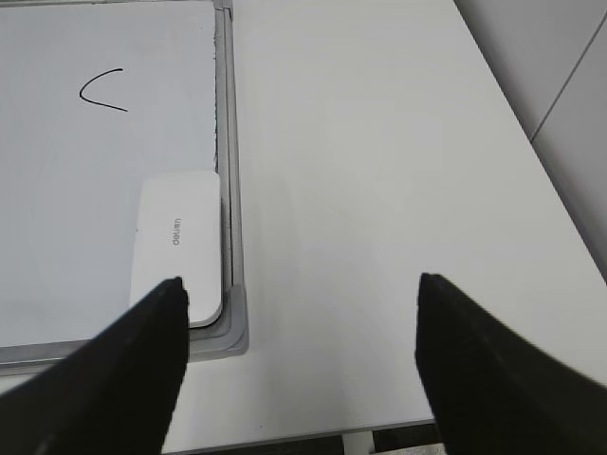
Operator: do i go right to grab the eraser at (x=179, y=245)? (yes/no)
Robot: No.
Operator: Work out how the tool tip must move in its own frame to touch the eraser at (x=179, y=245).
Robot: 8.3 cm to the left / 8.6 cm down / 19.3 cm forward.
